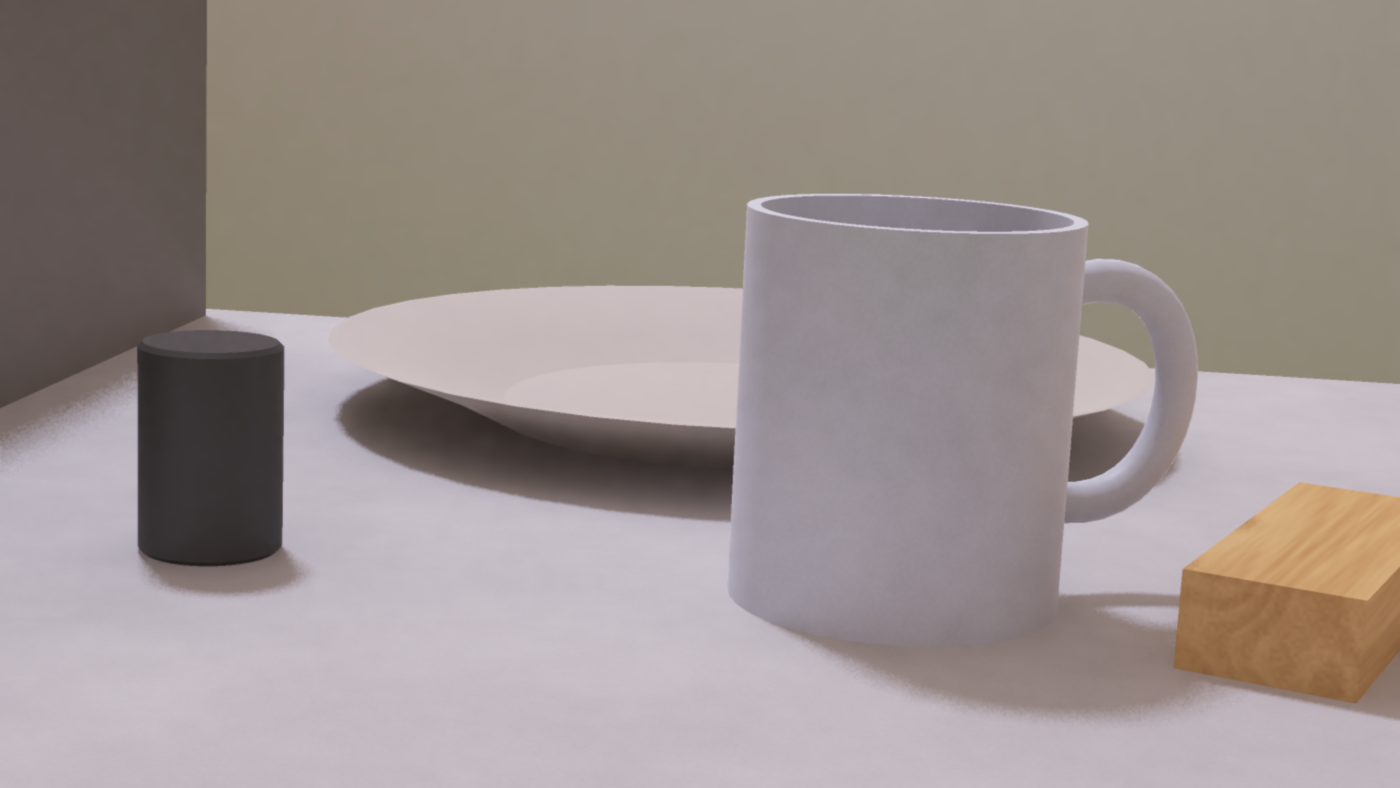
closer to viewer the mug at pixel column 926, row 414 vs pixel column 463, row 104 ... The mug at pixel column 926, row 414.
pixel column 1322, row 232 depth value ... 306 centimetres.
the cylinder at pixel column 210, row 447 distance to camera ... 49 centimetres.
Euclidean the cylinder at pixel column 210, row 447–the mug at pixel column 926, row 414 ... 16 centimetres.
